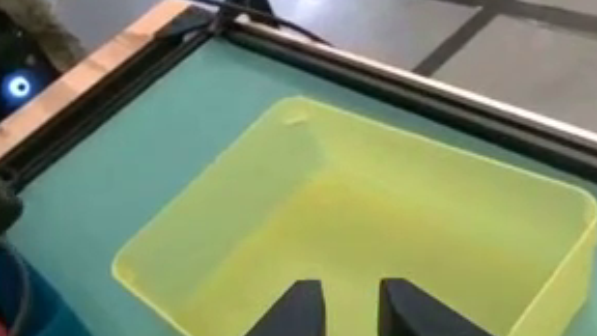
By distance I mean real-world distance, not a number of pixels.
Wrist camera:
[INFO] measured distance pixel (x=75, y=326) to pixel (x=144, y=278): 54 millimetres
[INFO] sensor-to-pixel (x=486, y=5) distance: 2184 millimetres
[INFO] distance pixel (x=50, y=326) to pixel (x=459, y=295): 258 millimetres
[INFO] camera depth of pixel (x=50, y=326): 428 millimetres
